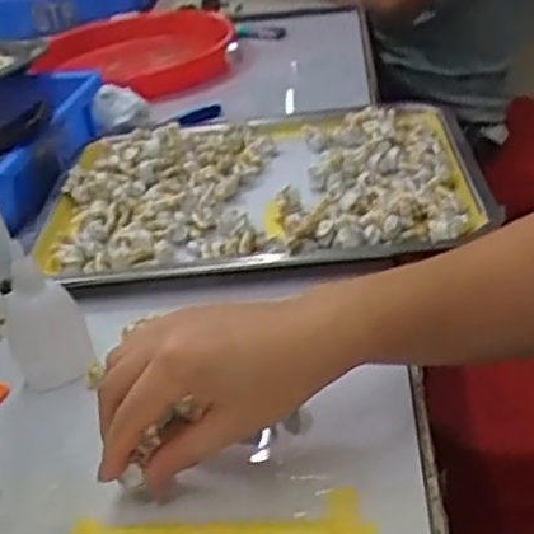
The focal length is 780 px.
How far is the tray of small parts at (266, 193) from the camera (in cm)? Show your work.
Edge pixels: (32, 249), (497, 204)
True size ≈ 38.4 cm
Size in the image = sqrt((497 - 32)^2 + (249 - 204)^2) = 467 px
Distance = focal length * true size / size in the image = 780 * 38.4 / 467 = 64.1 cm
